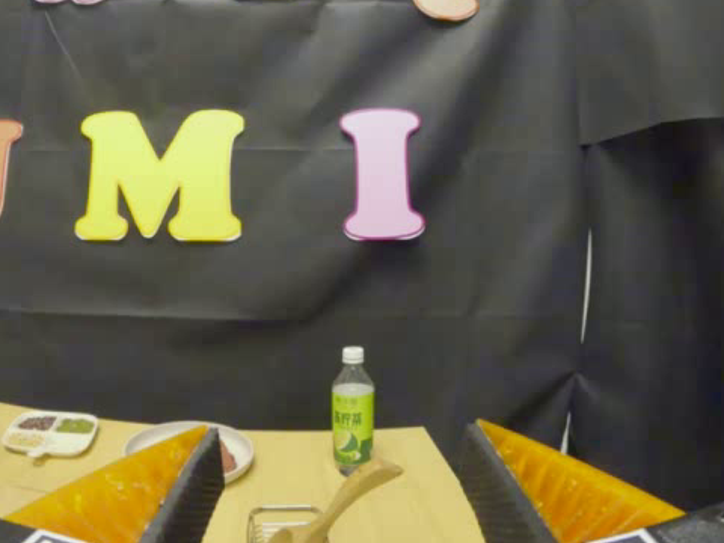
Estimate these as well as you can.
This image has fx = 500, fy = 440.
<question>does the spot at (12, 68) exceed 41 centimetres in distance from the camera</question>
<answer>yes</answer>
<question>Quick one: depth of the spot at (584, 433)? I need it in centimeters. Leave out the unit.</question>
<answer>99</answer>
<question>What's the range from the camera to the spot at (190, 400)? I need it in centimeters. Leave out the unit.</question>
<answer>94</answer>
<question>Say how far the spot at (584, 433) is from the spot at (641, 198). I need it in centimeters. Leave out the unit.</question>
<answer>61</answer>
<question>Would the spot at (682, 30) be farther from the viewpoint than the spot at (611, 377)?</question>
<answer>no</answer>
